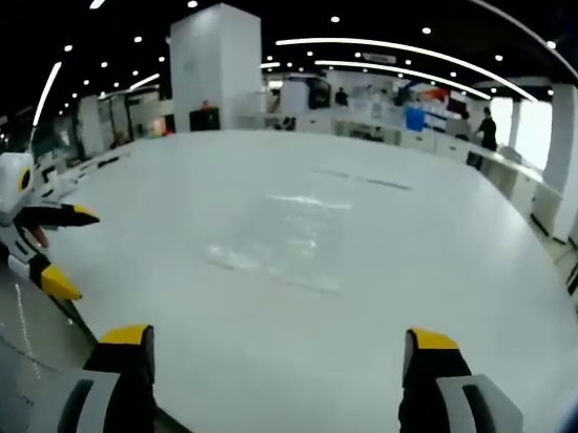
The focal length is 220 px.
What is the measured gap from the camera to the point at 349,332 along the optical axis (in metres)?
0.185

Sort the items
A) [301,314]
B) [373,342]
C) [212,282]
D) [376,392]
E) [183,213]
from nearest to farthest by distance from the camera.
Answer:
[376,392] < [373,342] < [301,314] < [212,282] < [183,213]

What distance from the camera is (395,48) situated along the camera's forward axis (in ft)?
12.129

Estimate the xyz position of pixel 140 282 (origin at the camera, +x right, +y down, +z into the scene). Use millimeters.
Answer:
(-184, 81, 224)

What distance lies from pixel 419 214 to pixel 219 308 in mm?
389

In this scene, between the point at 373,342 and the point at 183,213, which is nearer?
the point at 373,342

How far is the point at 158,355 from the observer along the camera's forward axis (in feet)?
0.485

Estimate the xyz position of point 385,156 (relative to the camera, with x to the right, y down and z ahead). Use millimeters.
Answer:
(373, -234, 785)

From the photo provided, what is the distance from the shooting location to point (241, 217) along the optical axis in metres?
0.366

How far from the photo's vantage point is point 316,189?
1.546ft

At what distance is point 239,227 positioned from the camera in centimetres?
33.9

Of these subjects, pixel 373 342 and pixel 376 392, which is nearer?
pixel 376 392

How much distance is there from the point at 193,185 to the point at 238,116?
2318 mm

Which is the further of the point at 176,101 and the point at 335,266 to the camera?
the point at 176,101

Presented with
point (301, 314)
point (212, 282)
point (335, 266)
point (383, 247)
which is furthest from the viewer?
point (383, 247)

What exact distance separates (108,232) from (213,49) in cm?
260.2

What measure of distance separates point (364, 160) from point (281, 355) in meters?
0.670

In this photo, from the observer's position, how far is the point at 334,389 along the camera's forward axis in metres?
0.136

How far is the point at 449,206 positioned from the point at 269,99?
242.9 centimetres

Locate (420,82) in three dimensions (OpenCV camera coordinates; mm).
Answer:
(3218, -3233, 3955)

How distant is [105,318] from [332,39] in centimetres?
547.0

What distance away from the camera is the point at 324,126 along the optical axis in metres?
2.250

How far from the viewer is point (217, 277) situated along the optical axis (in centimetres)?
24.4
